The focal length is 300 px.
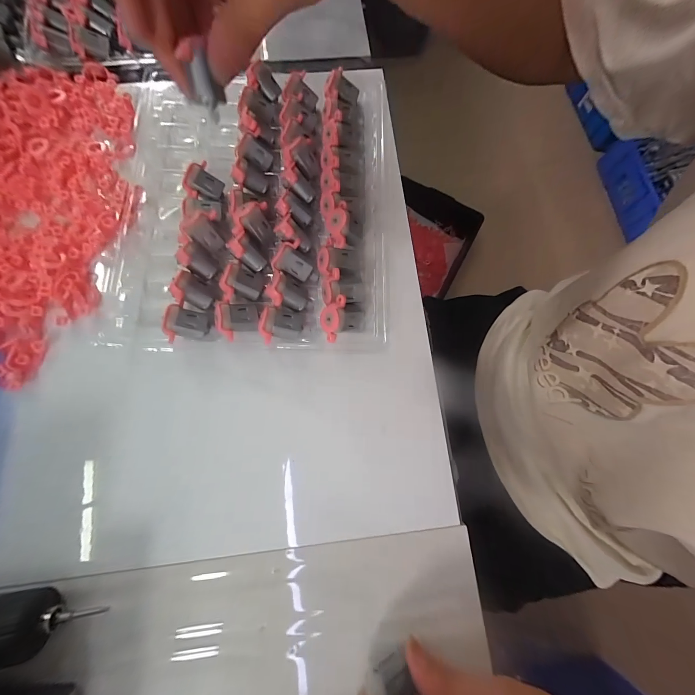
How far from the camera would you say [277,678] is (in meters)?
0.185

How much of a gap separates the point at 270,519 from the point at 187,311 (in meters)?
0.156

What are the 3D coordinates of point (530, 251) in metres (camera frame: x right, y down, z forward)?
(0.671, -0.353, 1.103)

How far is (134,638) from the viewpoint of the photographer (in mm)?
184

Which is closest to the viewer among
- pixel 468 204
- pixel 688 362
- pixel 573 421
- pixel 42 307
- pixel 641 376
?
pixel 688 362

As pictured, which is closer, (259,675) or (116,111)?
(259,675)

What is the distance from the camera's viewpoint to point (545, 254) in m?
1.098

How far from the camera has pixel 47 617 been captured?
174mm

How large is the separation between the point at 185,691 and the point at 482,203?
121.4cm

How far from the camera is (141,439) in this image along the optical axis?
0.730ft

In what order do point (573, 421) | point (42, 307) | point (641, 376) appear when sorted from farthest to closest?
point (573, 421), point (42, 307), point (641, 376)

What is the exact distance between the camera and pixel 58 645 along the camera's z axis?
0.180 m

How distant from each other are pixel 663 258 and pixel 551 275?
1.131m

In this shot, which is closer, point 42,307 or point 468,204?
point 42,307

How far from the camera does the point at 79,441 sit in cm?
21.7

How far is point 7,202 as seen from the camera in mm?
240

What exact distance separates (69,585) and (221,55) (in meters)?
0.324

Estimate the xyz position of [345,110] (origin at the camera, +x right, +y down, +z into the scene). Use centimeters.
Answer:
(-0.2, -19.7, 25.1)

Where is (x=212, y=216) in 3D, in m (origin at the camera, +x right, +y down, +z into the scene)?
(-0.099, -0.095, 0.220)

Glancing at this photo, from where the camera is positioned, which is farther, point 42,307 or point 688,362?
point 42,307

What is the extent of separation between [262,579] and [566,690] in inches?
42.69

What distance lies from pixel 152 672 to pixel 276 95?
0.418 meters

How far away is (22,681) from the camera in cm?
17.1
